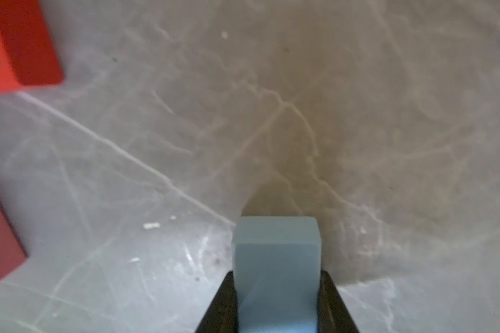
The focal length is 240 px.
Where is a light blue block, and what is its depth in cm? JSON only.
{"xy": [276, 244], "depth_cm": 7.6}
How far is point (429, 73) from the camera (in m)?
0.078
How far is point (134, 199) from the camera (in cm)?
9.2
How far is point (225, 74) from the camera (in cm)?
8.0
